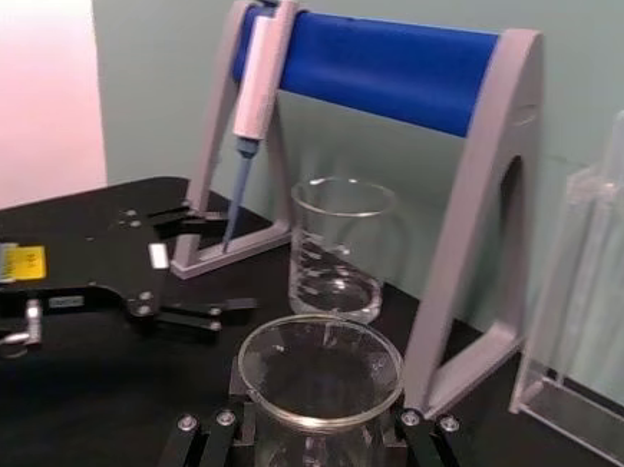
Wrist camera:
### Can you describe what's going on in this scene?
A dark tabletop holds a grey and blue stand with a pipette hanging from it, and a clear glass beaker sits behind the stand's near side. Another glass beaker is in the foreground between the gripper's fingers. A black robotic device is on the left, and part of a clear plastic frame shows on the right.

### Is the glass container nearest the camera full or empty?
It looks empty.

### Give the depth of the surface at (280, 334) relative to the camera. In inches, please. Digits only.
6.9

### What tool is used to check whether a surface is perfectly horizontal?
A spirit level

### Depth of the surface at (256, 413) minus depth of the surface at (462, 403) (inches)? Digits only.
-11.3

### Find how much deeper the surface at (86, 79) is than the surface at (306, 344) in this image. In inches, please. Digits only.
31.5

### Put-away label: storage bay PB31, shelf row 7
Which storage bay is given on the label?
The storage bay is PB31.

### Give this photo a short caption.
Pipette on a stand beside glass beakers

